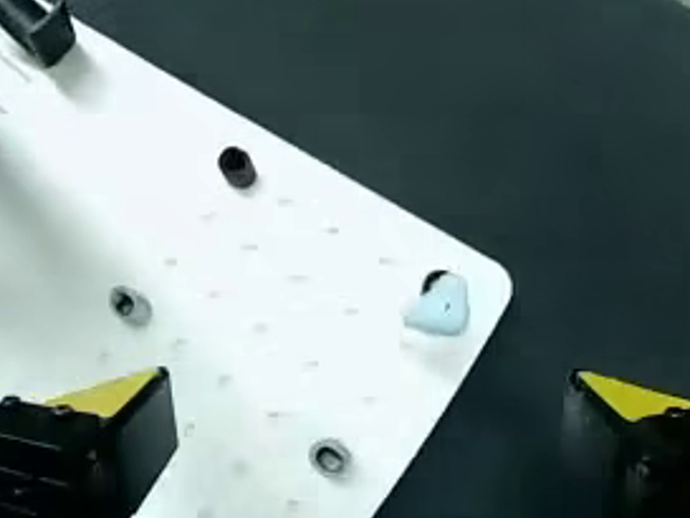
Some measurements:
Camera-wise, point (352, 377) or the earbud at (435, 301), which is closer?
the earbud at (435, 301)
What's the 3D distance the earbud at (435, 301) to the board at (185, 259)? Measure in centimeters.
roughly 9 cm
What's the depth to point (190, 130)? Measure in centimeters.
roughly 19 cm
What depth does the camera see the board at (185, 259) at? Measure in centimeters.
roughly 18 cm
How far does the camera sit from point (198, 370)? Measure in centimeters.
roughly 16 cm
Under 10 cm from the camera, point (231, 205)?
no
